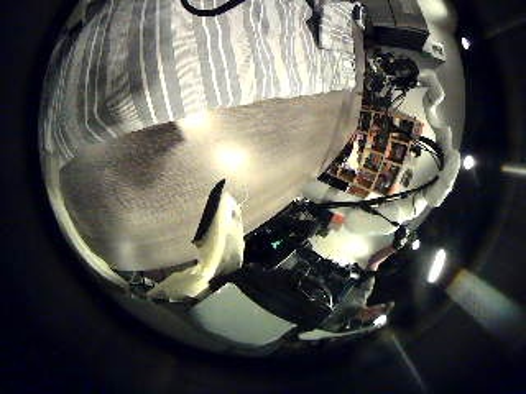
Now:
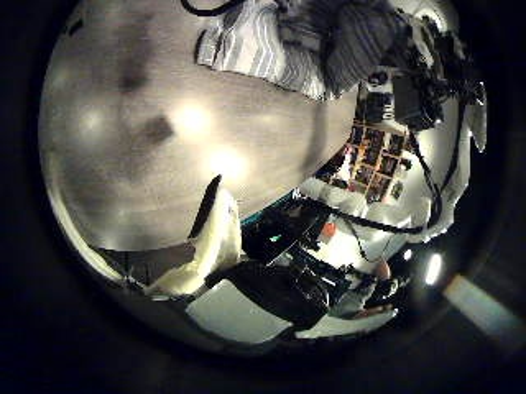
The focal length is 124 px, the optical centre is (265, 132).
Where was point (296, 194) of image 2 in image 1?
[300, 198]
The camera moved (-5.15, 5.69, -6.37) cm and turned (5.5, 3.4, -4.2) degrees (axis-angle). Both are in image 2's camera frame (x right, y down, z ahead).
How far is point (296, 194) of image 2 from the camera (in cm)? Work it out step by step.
Match in image 1: (300, 198)
Lens distortion: too large to triangulate
Estimated depth ≈ 56.5 cm
